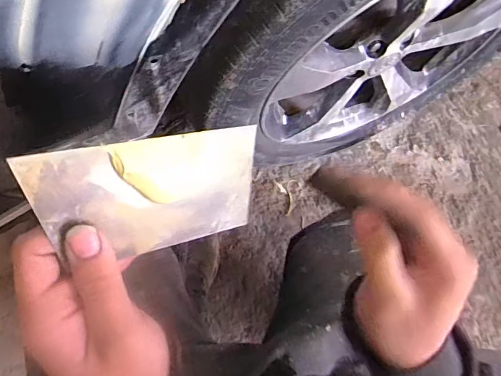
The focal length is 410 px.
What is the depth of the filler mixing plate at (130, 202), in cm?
25.0
